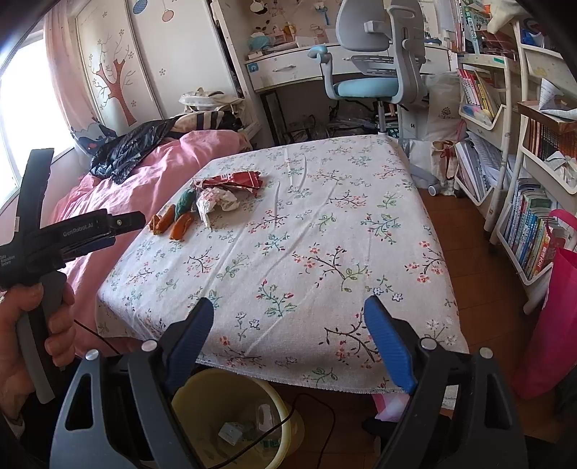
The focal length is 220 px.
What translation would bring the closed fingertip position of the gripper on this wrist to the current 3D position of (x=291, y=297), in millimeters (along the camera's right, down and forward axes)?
(2, 9, 52)

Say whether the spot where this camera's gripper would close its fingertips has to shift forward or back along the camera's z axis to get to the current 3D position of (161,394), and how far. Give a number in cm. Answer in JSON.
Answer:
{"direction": "back", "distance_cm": 8.6}

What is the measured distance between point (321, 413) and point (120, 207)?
0.65 metres

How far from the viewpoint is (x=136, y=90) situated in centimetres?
91.0

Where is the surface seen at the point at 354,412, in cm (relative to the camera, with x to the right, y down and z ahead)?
(15.1, 38.8, 38.2)

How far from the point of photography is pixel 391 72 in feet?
1.73

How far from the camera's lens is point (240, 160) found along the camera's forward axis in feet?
1.61

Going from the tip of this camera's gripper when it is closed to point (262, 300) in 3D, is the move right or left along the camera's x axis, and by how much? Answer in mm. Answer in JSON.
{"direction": "left", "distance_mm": 23}

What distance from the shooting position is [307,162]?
0.39 meters

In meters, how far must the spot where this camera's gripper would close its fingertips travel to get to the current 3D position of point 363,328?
0.06

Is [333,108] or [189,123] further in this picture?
[333,108]

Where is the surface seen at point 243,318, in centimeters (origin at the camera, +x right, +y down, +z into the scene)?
(-3.7, 6.2, 17.3)

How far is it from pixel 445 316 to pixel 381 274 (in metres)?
0.07

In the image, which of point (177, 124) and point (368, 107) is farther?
point (368, 107)

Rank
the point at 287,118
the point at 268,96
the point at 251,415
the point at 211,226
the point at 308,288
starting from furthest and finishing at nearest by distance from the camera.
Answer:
the point at 287,118 > the point at 268,96 > the point at 251,415 > the point at 211,226 > the point at 308,288

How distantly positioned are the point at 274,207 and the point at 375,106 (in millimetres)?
1520

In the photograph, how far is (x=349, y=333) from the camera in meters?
0.14

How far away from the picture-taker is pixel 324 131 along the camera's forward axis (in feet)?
4.26

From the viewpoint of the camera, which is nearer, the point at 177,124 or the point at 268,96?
the point at 177,124

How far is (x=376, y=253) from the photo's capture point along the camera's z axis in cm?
19.0

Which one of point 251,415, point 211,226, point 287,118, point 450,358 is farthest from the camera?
point 287,118

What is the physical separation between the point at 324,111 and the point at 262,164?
129.1 cm

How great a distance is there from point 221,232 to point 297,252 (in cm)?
12.2

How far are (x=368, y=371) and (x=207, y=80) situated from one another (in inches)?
53.25

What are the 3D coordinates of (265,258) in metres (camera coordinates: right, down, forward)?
(-0.023, 0.016, 0.226)

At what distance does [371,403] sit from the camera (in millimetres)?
387

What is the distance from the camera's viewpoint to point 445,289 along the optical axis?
0.14 meters
